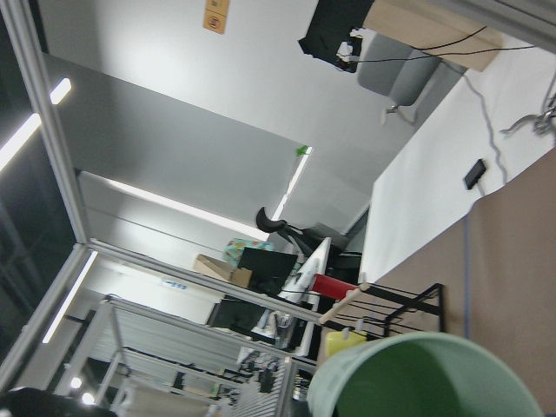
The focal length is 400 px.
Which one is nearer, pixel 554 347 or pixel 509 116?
pixel 554 347

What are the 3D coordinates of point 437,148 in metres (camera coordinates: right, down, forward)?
(0.514, -0.192, 1.289)

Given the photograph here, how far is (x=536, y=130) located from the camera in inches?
33.31

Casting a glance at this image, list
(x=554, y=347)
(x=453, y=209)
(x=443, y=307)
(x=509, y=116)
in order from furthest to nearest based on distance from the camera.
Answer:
(x=453, y=209) → (x=509, y=116) → (x=443, y=307) → (x=554, y=347)

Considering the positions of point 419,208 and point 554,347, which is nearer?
point 554,347

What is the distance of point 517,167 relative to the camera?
2.847 ft

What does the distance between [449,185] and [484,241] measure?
0.42 meters

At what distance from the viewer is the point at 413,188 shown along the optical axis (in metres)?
1.34

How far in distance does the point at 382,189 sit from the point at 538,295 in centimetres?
109.2

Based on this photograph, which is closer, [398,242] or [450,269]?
[450,269]

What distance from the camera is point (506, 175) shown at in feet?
2.94

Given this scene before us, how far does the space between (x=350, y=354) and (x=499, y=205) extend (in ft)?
2.14

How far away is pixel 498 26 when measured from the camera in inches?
19.42

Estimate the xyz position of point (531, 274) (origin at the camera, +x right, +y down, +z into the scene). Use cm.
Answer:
(37.9, 9.9, 59.8)

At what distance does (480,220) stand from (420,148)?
0.70 m

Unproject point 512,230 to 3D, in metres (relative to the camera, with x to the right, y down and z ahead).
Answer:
(0.394, 0.038, 0.674)

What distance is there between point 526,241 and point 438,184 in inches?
22.87

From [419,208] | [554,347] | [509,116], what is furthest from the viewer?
[419,208]

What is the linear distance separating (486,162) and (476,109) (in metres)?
0.23

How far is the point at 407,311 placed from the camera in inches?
35.27

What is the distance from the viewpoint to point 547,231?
594 mm

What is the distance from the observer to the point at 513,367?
22.30 inches

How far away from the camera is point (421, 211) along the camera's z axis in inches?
48.50
